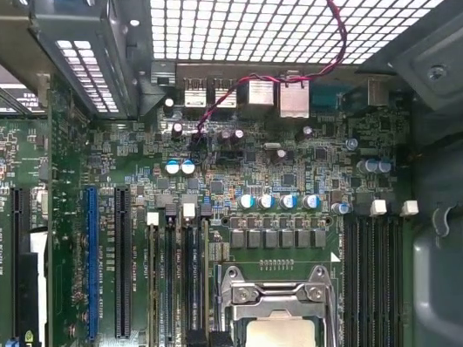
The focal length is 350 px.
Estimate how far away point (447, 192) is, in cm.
19.9
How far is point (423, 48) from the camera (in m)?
0.15
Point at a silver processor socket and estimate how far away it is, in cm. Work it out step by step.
Pixel: (278, 335)
Opposite edges: (221, 324), (335, 322)
Size in pixels = sqrt((335 - 221)^2 + (324 - 322)^2) = 114 px
Real size: about 7.2 cm
Distance from the camera = focal length * real size / size in pixels = 350 * 7.2 / 114 = 22.1 cm
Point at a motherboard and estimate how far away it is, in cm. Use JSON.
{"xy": [273, 165], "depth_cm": 21.9}
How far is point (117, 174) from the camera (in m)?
0.21
